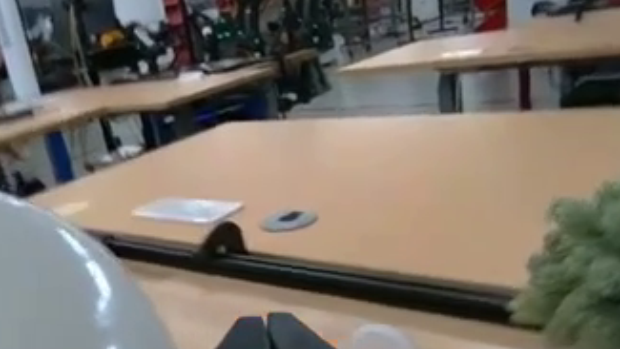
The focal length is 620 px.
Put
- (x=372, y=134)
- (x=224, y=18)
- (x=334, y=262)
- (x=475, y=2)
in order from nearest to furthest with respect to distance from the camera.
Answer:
(x=334, y=262)
(x=372, y=134)
(x=224, y=18)
(x=475, y=2)

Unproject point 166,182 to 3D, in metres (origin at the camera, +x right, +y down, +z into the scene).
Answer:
(-0.271, 0.014, 1.155)

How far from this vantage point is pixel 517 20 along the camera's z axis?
11.129ft

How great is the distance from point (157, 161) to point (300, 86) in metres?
2.453

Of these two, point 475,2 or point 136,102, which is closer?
point 136,102

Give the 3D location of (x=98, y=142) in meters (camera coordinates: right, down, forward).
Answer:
(-1.451, -0.226, 4.144)

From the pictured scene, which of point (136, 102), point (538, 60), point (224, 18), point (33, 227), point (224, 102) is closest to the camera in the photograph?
point (33, 227)

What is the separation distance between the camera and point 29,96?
3085 mm

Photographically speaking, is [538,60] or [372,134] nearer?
[372,134]

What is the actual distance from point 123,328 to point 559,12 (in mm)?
3388

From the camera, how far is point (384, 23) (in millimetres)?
4520

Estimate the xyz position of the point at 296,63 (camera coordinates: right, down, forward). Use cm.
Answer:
(-9.2, -62.2, 365.9)

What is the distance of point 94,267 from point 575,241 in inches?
13.26

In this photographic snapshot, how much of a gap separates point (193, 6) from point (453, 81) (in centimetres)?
203.9

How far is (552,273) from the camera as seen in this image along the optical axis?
382 mm

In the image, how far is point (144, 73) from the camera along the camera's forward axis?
12.558ft

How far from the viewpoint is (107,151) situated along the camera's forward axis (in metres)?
4.076

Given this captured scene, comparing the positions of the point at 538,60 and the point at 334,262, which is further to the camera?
the point at 538,60

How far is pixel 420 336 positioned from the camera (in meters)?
0.512

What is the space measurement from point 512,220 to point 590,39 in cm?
172.0

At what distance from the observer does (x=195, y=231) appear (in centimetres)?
85.2

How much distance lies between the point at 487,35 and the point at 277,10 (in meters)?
1.277

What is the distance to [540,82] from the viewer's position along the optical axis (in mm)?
2930
